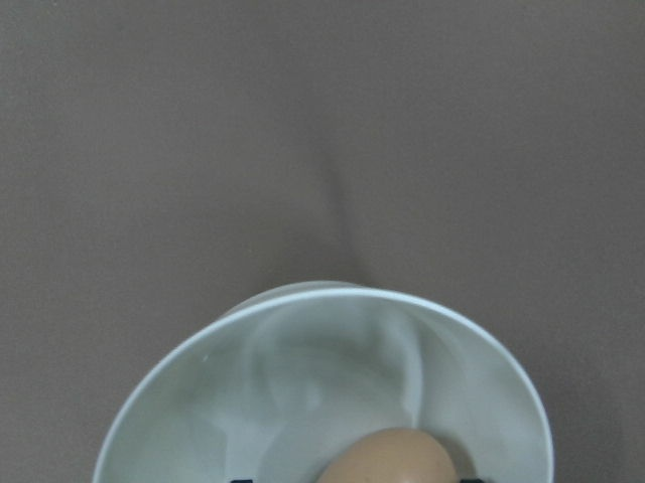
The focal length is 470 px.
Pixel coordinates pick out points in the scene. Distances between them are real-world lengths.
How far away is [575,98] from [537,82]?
0.048 ft

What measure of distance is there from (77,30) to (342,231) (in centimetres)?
12.0

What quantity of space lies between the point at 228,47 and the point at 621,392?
0.191 m

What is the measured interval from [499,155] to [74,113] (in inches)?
6.08

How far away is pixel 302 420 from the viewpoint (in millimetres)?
171

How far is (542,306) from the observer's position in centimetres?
17.1

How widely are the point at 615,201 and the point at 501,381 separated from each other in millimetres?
77

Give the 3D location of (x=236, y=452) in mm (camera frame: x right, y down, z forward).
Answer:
(-31, 74, 166)

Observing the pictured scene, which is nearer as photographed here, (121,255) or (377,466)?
(377,466)

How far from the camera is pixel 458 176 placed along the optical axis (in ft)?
0.552

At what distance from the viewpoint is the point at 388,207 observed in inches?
6.68

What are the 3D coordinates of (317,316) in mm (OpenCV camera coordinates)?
(-2, 26, 166)

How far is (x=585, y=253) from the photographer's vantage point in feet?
0.556

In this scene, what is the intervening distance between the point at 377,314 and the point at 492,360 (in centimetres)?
4.1

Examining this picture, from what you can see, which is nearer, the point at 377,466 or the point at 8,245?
the point at 377,466

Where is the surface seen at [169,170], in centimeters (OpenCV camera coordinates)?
(-5.6, -2.7, 17.1)

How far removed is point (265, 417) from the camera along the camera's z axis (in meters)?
0.170

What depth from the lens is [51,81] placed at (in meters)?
0.170

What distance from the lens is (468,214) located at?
16.9 cm

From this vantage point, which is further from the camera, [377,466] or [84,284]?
[84,284]

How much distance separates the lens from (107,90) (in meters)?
0.169
